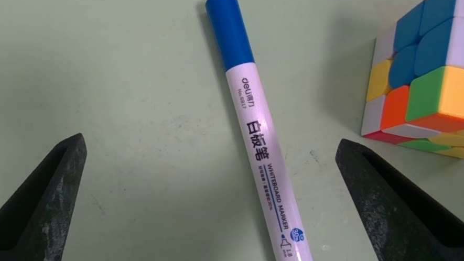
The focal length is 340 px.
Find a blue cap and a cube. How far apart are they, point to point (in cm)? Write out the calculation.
Blue cap: at (223, 8), depth ≈ 16.6 cm
Cube: at (442, 109), depth ≈ 11.9 cm
Difference across the image ≈ 9.2 cm
Depth difference = 16.6 − 11.9 = 4.7 cm
Straight-line distance = √(difference across the image² + depth difference²) = √(9.2² + 4.7²) = 10.3 cm
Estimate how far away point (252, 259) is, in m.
0.169
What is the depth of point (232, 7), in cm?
16.6
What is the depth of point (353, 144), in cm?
11.3
